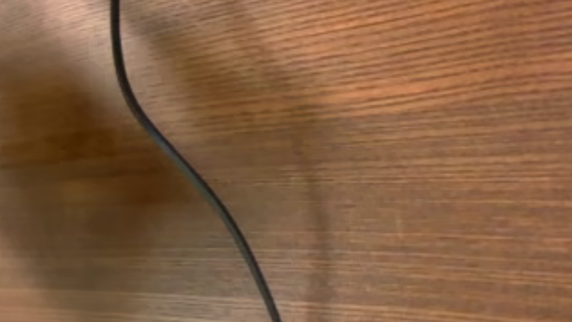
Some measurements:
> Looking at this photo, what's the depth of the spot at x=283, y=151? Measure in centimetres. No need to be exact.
Approximately 27cm
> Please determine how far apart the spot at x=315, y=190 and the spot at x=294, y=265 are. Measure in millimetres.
Approximately 37mm
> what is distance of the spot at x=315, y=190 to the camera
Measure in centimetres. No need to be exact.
Approximately 26cm
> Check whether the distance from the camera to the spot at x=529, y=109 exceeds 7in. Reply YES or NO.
YES
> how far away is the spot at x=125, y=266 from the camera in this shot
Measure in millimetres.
Approximately 304mm
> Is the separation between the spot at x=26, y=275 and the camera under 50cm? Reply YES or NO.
YES
